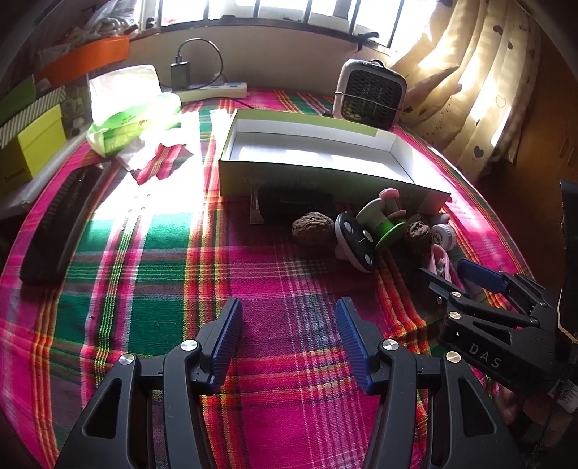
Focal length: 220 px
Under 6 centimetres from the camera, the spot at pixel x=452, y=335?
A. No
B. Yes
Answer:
A.
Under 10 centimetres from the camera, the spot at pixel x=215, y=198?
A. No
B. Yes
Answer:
A.
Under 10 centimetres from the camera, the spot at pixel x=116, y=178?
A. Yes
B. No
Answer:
B.
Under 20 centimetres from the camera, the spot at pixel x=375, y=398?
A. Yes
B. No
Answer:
A.
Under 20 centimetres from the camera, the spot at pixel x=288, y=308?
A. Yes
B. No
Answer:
A.
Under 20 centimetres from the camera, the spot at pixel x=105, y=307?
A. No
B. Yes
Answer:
B.
